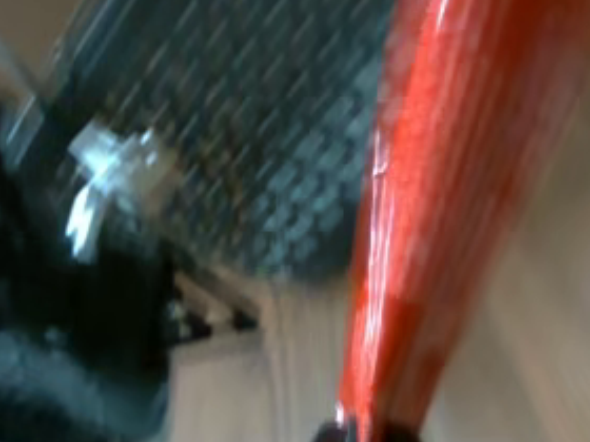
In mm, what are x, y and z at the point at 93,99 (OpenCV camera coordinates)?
(-129, -79, 459)

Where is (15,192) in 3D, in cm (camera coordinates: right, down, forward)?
(-14.7, -1.6, 38.1)

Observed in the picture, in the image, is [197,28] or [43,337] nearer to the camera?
[43,337]

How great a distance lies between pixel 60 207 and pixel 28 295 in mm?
55

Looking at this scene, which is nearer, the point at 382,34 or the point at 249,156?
the point at 382,34

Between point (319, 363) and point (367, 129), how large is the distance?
194mm

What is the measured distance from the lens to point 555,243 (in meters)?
0.398

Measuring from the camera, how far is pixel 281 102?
49.6cm

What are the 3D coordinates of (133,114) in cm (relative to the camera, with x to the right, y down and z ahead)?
(-10.7, -7.2, 47.3)

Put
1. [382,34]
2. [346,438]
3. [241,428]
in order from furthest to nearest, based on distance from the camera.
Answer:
[241,428], [382,34], [346,438]

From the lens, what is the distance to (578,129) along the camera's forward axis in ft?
1.400

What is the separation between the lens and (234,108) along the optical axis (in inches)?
19.30

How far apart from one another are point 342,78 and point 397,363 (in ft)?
1.384

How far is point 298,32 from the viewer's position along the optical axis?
1.511 ft

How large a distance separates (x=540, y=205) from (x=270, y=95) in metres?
0.202

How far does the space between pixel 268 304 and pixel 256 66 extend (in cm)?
29.0

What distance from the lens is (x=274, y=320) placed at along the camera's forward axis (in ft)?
2.186

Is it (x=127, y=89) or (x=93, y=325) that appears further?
(x=127, y=89)

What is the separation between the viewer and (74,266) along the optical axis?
15.22 inches

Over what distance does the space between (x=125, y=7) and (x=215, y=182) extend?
15.4cm

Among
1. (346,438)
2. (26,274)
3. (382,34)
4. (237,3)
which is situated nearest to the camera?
(346,438)

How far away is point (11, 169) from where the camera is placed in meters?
0.379

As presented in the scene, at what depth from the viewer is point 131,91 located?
1.513 feet
